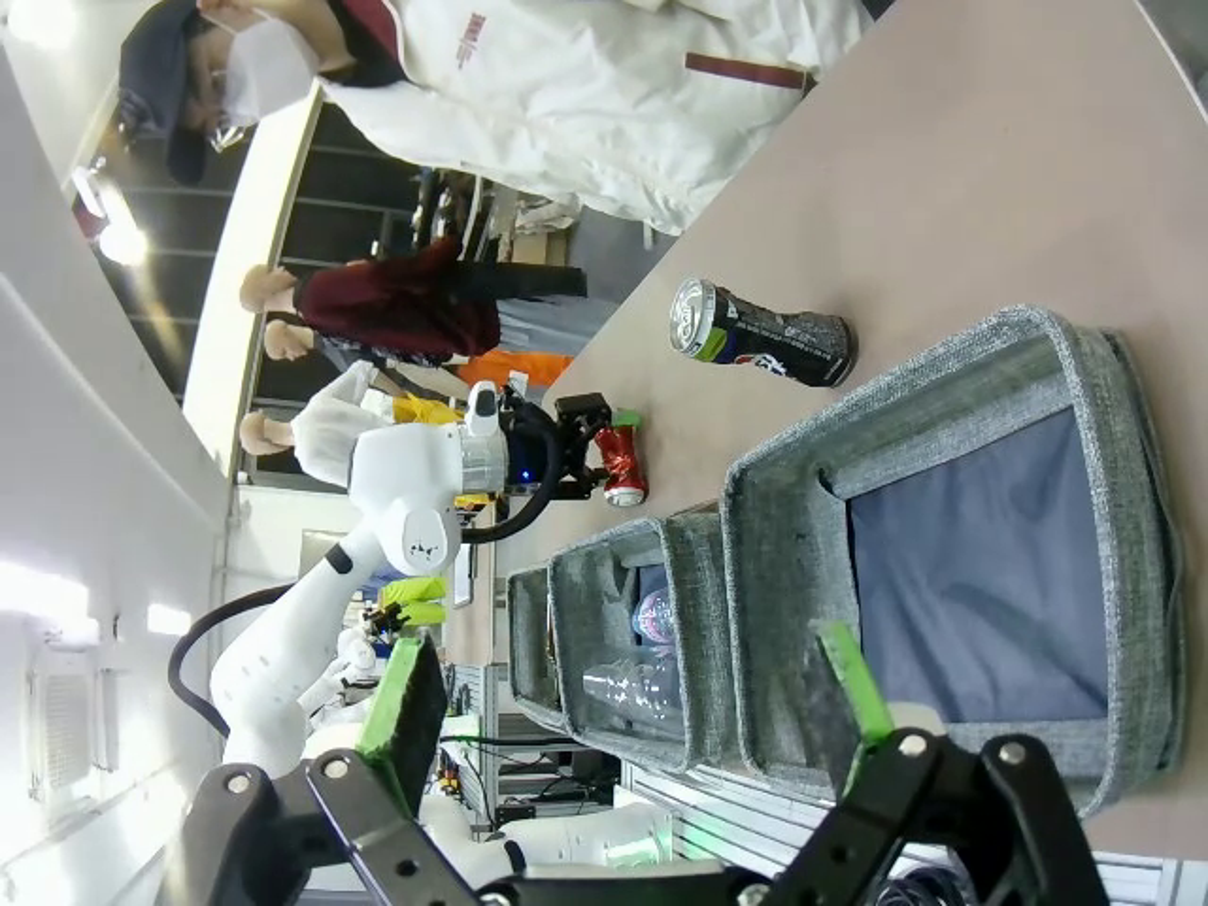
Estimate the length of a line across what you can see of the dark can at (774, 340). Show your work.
Real size ≈ 14.1 cm
Edges: (671, 312), (855, 362)
Size in the image = √((855 - 671)² + (362 - 312)²) = 191 px
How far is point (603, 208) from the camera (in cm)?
91.9
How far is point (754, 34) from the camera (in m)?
0.629
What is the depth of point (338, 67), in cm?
67.5
